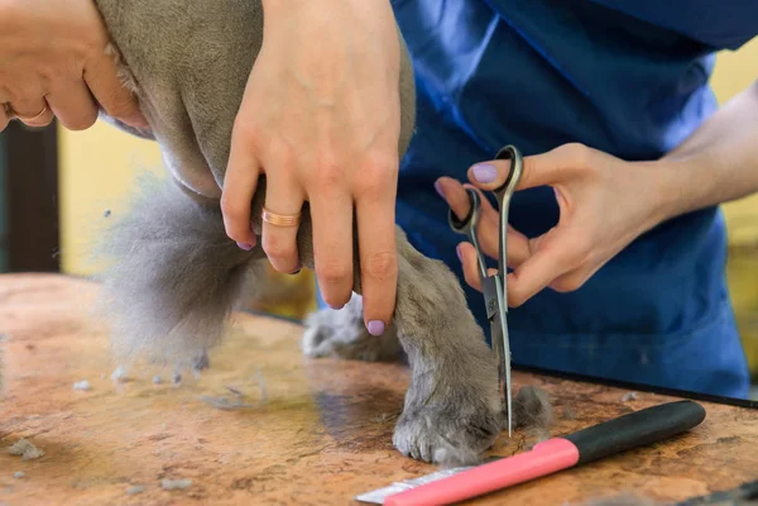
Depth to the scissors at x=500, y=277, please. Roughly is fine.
764 mm
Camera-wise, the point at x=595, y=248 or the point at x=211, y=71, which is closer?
the point at x=211, y=71
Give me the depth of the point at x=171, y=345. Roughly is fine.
842 mm
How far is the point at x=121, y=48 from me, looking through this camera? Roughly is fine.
715 mm
